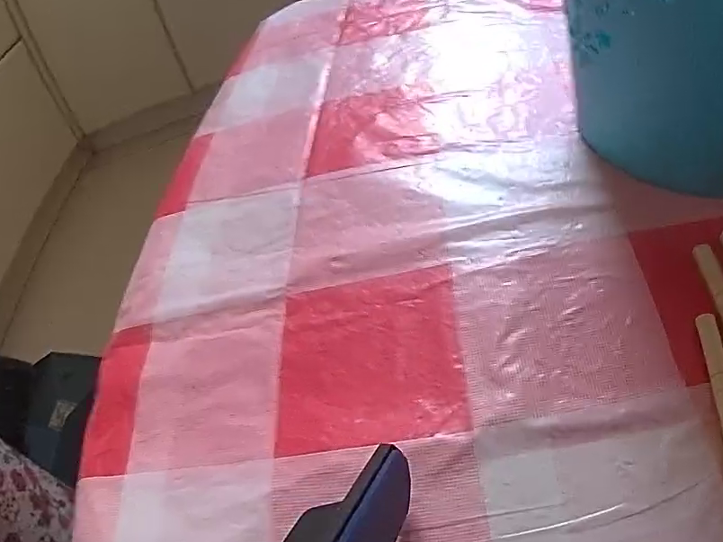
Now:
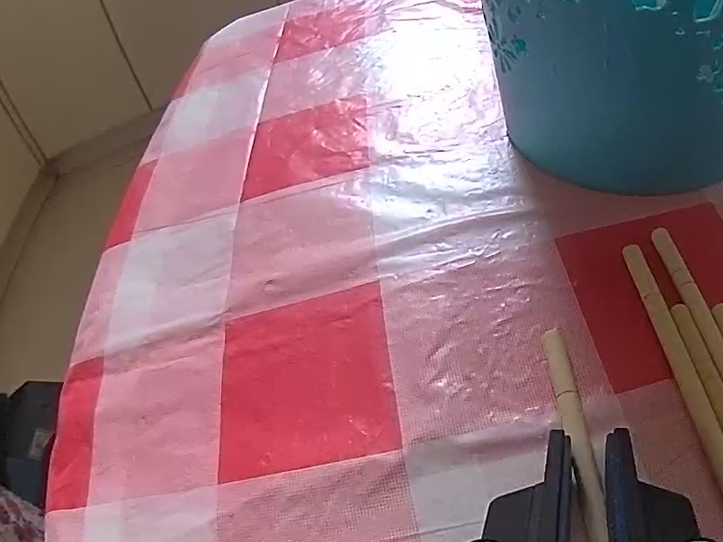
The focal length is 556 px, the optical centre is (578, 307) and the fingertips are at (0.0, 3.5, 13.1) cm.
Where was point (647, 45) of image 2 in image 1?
out of view
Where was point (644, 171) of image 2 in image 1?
[714, 172]
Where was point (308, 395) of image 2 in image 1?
[374, 372]
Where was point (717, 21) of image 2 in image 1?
out of view
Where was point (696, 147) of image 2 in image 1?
out of view
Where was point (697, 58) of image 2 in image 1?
out of view
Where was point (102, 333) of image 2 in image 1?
[151, 300]
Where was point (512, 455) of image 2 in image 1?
[585, 441]
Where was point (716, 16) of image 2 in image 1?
out of view
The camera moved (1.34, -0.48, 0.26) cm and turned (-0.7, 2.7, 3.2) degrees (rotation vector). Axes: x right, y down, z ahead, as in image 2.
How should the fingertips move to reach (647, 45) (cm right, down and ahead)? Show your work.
Same point in image 1: out of view, so can't triangulate
Depth by eye ≈ 13.5 cm
Right of the camera ≈ 1.8 cm
Down from the camera ≈ -7.0 cm
Offset = (right, down, depth) − fingertips = (1.8, -7.0, 13.5) − (0.0, 3.5, 13.1) = (1.8, -10.5, 0.4) cm
Between the fingers? no
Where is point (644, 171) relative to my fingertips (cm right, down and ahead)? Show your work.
Same point in image 1: (714, 172)
Lens distortion: too large to triangulate
Depth by eye ≈ 17.7 cm
Right of the camera = (x − centre x) × depth / focal length = (644 − 578) × 17.7 / 556 = 2.1 cm
Down from the camera = (y − centre y) × depth / focal length = (171 − 307) × 17.7 / 556 = -4.3 cm
Offset = (right, down, depth) − fingertips = (2.1, -4.3, 17.7) − (0.0, 3.5, 13.1) = (2.1, -7.8, 4.6) cm
Between the fingers? no
